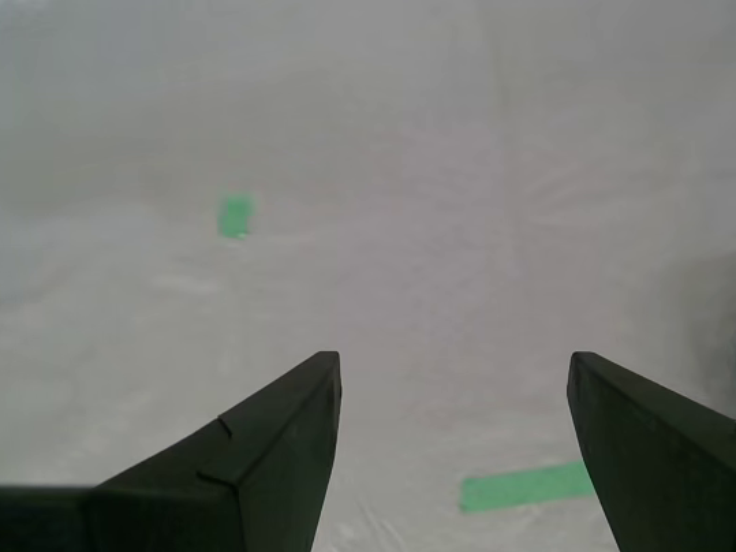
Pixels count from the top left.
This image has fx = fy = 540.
Checking: how far is the surface at (287, 551) from my camera right now?
(A) 75 millimeters
(B) 30 millimeters
(C) 48 millimeters
Answer: (A)
Checking: how far is the surface at (634, 286) from my camera right now?
(A) 1672 millimeters
(B) 537 millimeters
(C) 947 millimeters
(D) 304 millimeters
Answer: (D)
Checking: how far is the surface at (692, 114) from my camera right now?
(A) 91 millimeters
(B) 313 millimeters
(C) 168 millimeters
Answer: (B)
